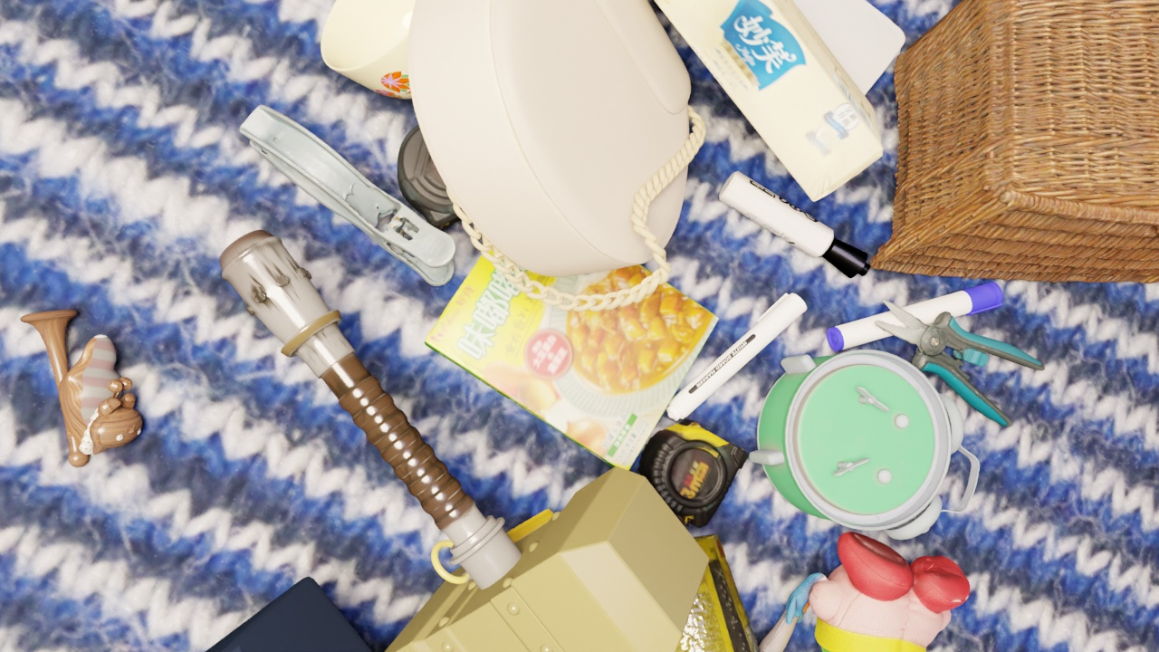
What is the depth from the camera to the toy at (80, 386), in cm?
52.9
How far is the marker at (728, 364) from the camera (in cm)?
61.1
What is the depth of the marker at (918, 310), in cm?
63.6
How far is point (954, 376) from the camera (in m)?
0.62
